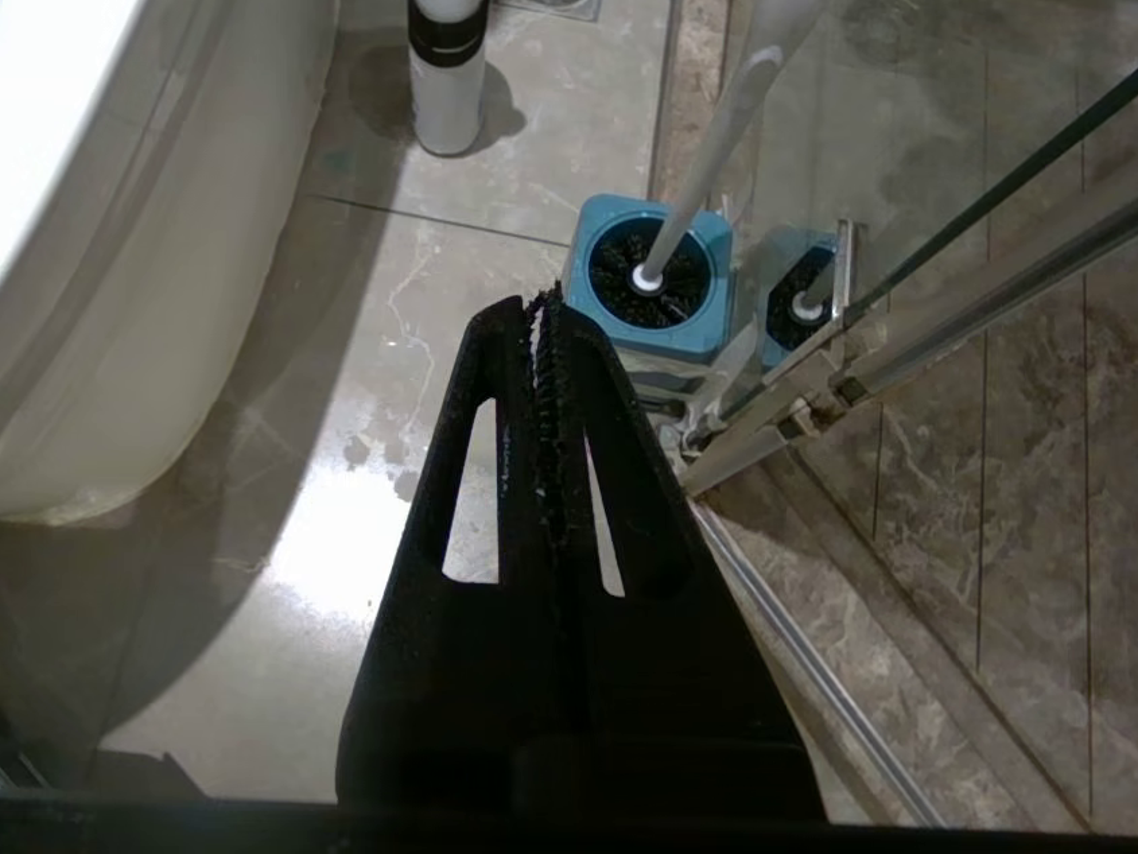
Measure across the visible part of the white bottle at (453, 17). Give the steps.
True size ≈ 5.8 cm
Endpoints: (409, 15), (486, 20)
Apparent size = √((486 − 409)² + (20 − 15)²) = 77 px
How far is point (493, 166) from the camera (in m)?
0.802
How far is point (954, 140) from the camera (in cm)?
31.1
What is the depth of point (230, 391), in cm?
73.5
